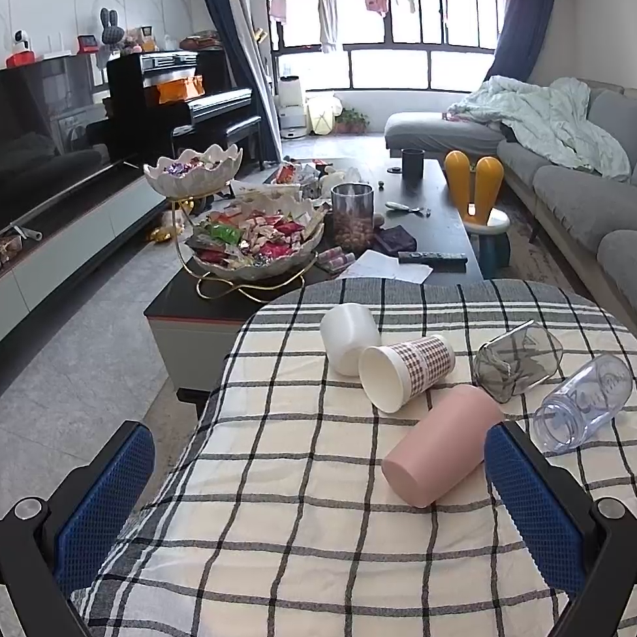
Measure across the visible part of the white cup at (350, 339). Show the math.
Actual size ≈ 6.4 cm
Edge pixels: (325, 349), (378, 330)
Apparent size = √((378 - 325)² + (349 - 330)²) = 56 px
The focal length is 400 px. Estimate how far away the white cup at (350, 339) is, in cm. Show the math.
Distance = focal length · actual size / apparent size = 400 · 6.4 / 56 = 45.7 cm
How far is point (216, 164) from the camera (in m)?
0.747
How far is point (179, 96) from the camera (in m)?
2.075
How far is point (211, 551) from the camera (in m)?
0.294
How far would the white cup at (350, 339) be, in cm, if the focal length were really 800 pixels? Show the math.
Distance = focal length · actual size / apparent size = 800 · 6.4 / 56 = 91.4 cm
